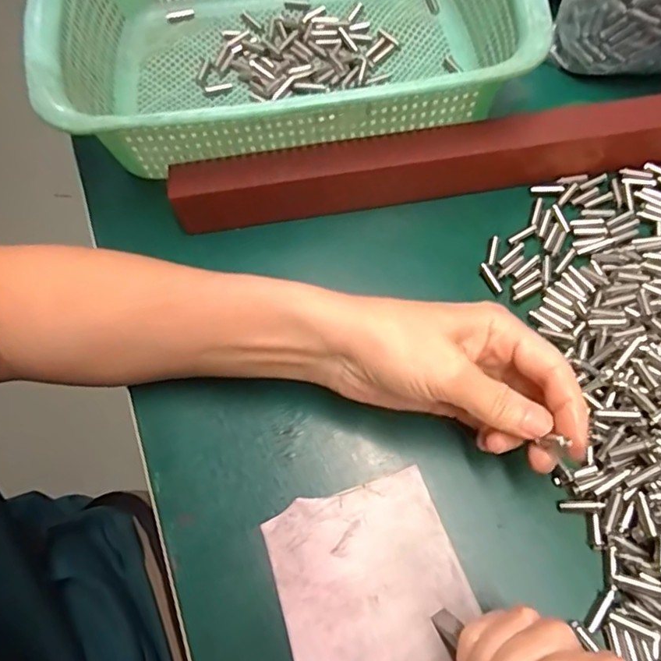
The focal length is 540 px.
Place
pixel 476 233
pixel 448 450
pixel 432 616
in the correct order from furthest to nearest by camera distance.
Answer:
pixel 476 233, pixel 448 450, pixel 432 616

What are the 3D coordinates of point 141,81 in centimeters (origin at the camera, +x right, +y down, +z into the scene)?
(-13.7, -18.1, 40.4)

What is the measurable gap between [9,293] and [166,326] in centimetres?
8.0

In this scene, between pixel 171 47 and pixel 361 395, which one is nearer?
pixel 361 395

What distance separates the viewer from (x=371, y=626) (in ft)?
0.822

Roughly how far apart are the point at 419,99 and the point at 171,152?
14.8 cm

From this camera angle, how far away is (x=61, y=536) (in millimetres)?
380

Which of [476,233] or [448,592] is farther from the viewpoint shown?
[476,233]

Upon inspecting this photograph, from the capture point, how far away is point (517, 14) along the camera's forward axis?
316 millimetres

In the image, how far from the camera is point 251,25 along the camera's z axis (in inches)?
16.82

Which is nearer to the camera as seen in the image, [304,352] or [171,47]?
[304,352]

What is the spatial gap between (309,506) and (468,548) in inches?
3.18

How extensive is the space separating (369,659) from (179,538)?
0.351ft

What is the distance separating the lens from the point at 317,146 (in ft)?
1.097

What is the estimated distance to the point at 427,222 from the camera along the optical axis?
0.349 m

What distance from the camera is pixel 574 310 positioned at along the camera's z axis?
0.307 m

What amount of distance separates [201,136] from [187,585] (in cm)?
23.7

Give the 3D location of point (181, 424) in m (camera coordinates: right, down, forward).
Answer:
(-0.079, 0.050, 0.296)

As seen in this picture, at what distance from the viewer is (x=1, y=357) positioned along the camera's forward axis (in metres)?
0.283

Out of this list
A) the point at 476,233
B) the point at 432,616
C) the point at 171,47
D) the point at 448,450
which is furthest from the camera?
the point at 171,47

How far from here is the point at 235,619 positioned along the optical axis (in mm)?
258

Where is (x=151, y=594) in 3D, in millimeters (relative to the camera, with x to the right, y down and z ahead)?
(-131, 195, 410)

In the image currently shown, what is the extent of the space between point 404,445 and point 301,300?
10.1 centimetres
